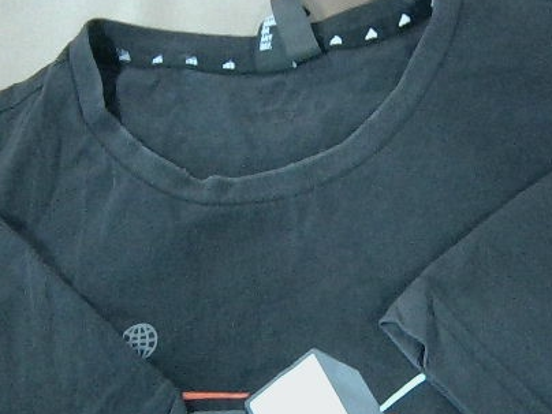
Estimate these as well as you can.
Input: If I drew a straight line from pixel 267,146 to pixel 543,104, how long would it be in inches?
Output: approx. 5.5 in
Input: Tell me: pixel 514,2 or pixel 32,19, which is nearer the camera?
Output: pixel 514,2
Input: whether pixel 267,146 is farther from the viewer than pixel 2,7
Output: no
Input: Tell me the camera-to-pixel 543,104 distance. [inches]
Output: approx. 11.9 in
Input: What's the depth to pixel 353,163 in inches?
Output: approx. 12.5 in
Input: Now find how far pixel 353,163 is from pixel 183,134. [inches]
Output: approx. 3.9 in
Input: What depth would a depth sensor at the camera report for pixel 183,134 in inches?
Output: approx. 14.0 in
